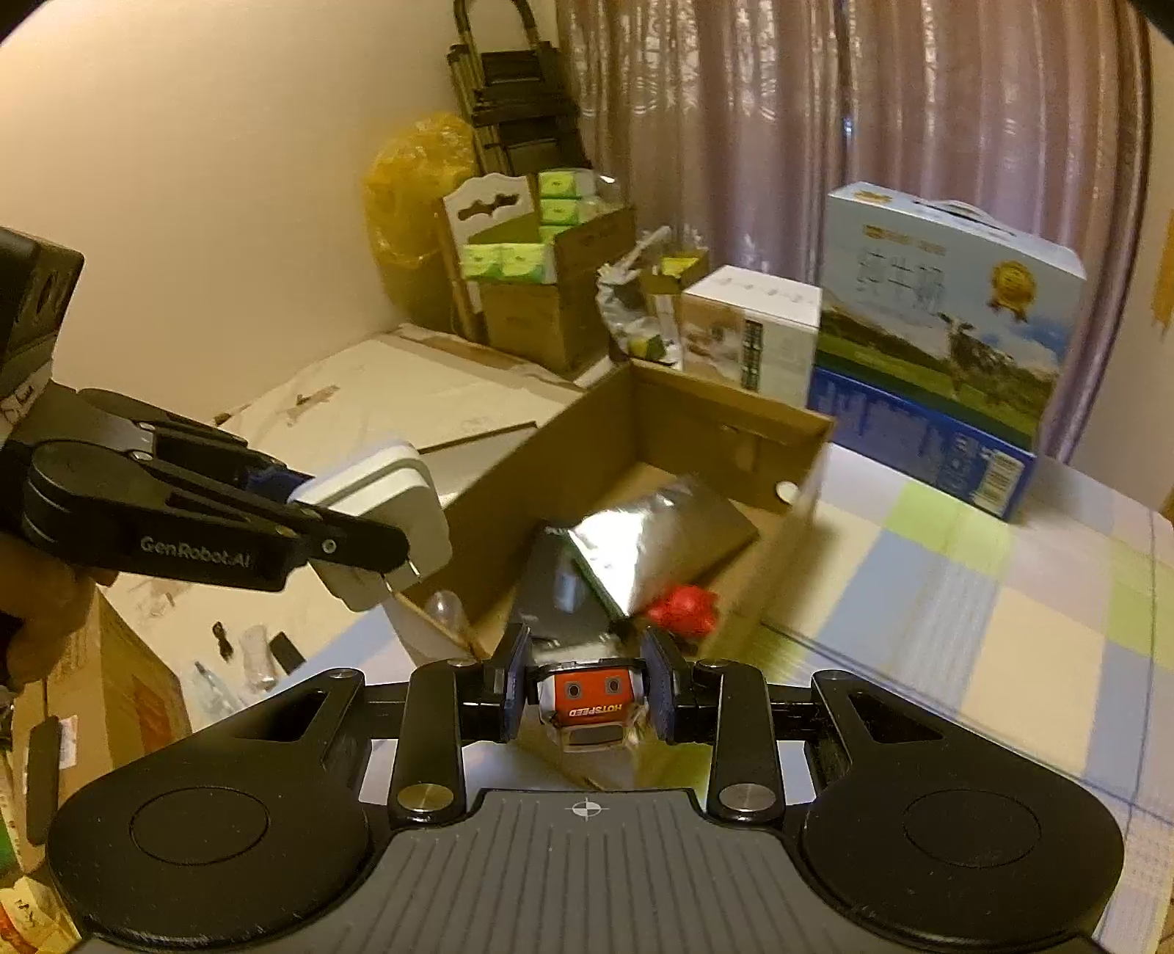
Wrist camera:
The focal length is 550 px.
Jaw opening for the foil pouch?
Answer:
About 7.9 cm across.
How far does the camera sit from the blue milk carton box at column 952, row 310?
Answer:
Approximately 41.7 cm.
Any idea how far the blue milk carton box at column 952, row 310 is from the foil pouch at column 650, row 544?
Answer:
Best guess: 37.3 cm.
